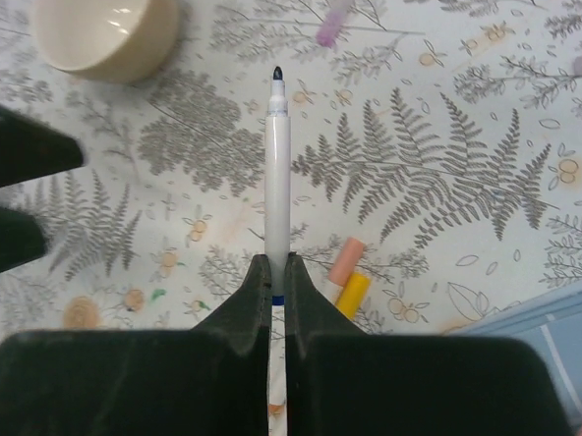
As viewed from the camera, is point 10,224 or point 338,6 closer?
point 10,224

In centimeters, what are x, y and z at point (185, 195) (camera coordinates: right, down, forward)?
(-8.2, -1.7, 29.8)

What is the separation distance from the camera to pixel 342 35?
0.896ft

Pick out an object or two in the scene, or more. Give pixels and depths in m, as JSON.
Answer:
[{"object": "white pen", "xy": [277, 172], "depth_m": 0.138}, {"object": "loose purple pen cap", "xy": [333, 20], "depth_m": 0.277}]

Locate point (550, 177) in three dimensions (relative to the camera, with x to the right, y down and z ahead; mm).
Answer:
(147, -23, 219)

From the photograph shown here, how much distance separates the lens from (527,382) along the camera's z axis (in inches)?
1.29

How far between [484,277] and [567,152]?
8.4 cm

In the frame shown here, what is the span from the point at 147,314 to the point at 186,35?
0.755ft

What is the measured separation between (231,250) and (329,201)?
0.260ft

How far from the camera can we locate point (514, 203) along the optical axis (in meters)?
0.223

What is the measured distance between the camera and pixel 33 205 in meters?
0.352

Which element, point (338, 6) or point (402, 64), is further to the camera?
point (338, 6)

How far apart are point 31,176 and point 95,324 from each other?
173 millimetres

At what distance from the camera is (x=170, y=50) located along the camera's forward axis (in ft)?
1.060

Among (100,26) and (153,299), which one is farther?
(100,26)

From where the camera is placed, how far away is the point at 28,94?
377 millimetres

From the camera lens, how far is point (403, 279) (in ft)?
0.778

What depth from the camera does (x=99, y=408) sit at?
0.031 m
